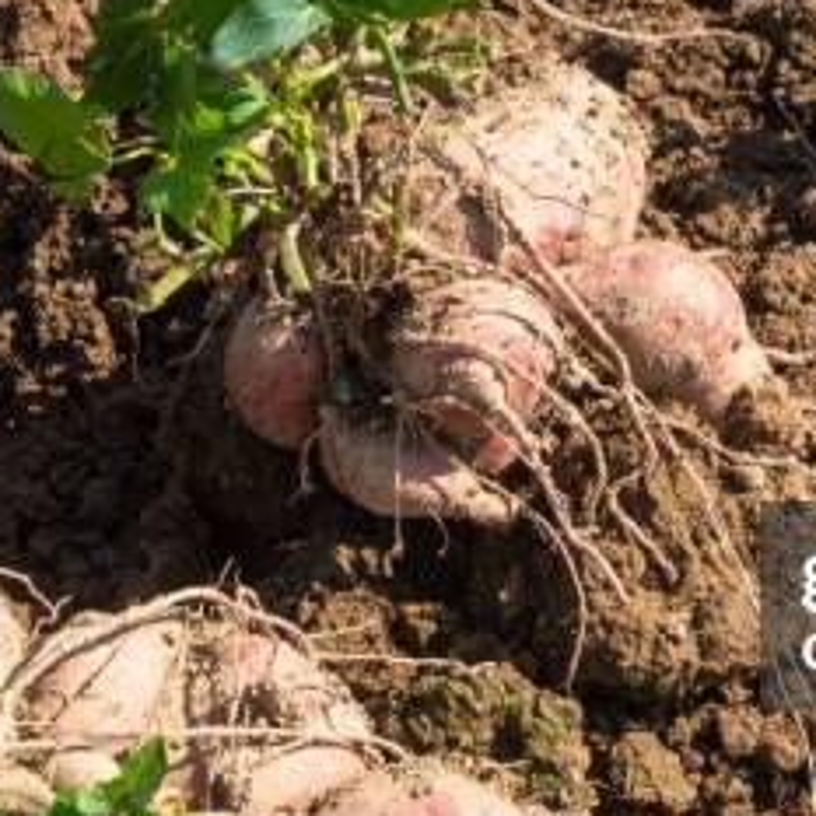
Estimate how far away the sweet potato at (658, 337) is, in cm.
267.2
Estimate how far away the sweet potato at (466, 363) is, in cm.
258.8
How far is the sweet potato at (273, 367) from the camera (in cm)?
264.6
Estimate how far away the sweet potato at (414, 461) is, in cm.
260.5
